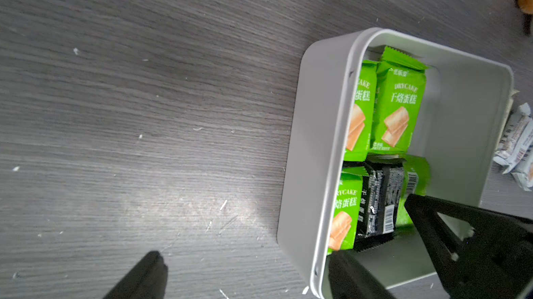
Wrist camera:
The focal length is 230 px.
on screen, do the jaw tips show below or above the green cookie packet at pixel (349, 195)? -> below
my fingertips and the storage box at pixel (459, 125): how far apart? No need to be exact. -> about 27 centimeters
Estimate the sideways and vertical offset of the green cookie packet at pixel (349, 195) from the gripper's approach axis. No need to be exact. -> 9 centimeters to the right; 3 centimeters down
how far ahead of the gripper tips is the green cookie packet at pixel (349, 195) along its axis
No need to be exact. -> about 8 centimeters
